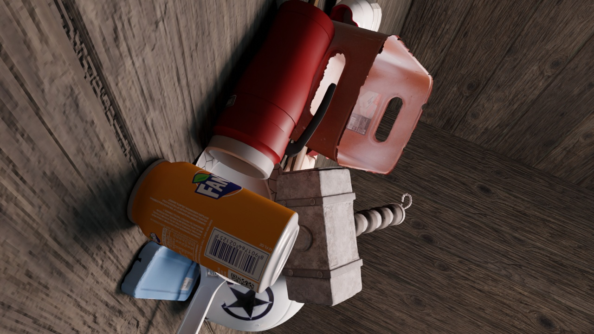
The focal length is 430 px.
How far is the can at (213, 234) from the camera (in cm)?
39.1
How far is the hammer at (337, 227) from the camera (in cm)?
66.5
